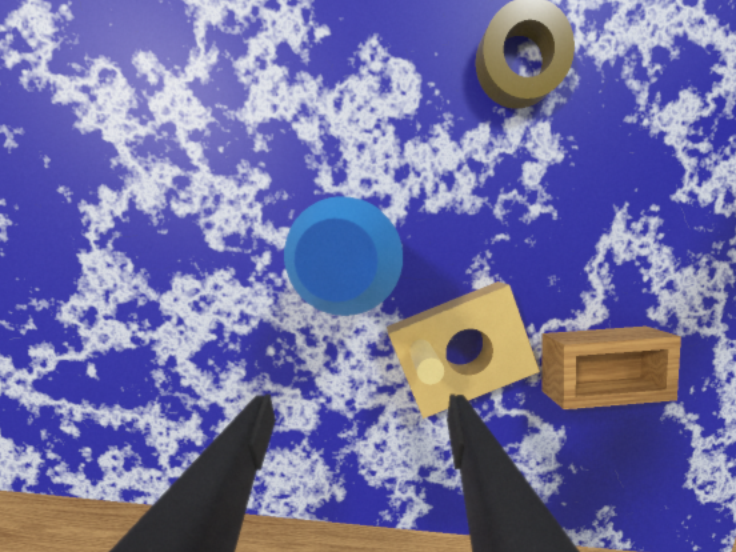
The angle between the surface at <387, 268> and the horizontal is 62°.
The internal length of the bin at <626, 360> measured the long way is 6 cm.
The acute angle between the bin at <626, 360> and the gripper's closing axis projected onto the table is 4°.
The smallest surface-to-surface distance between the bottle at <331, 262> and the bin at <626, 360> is 12 cm.
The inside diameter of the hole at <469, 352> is 3 cm.
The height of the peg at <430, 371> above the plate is 5 cm.
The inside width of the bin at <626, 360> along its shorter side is 3 cm.
